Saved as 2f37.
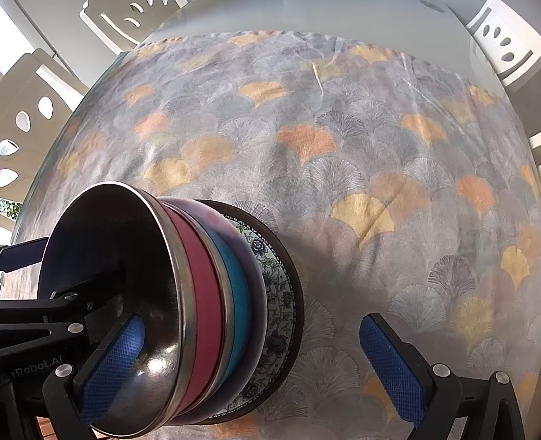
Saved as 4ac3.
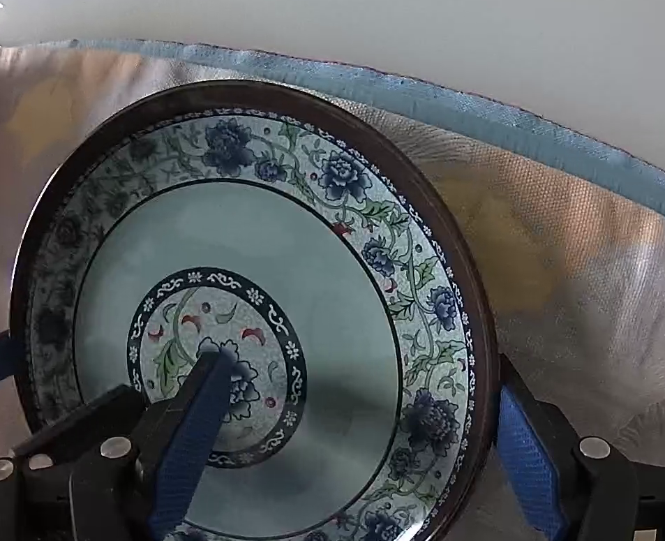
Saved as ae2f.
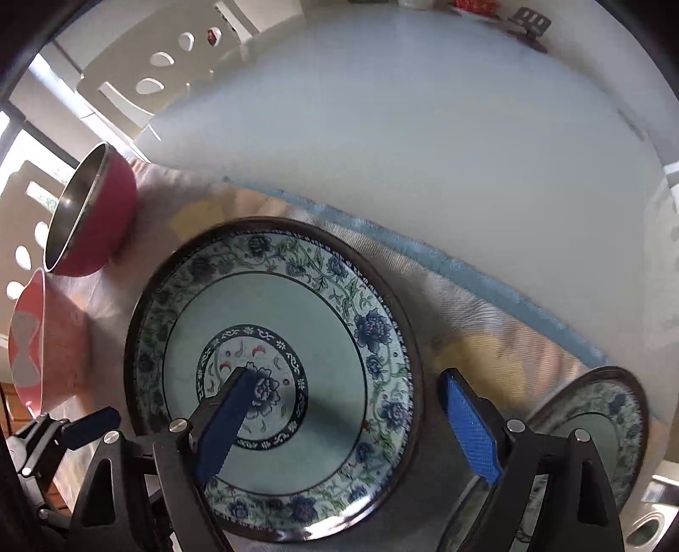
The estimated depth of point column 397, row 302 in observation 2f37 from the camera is 16.0 centimetres.
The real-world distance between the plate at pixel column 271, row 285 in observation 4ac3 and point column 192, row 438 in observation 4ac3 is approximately 4.7 centimetres.
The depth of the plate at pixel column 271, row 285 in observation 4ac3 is 11.5 centimetres.
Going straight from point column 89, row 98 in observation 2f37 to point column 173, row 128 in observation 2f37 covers 22.5 centimetres.
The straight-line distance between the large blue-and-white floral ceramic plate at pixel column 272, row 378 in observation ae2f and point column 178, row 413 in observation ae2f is 6.4 centimetres.
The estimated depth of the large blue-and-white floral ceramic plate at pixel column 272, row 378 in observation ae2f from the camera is 11.4 centimetres.
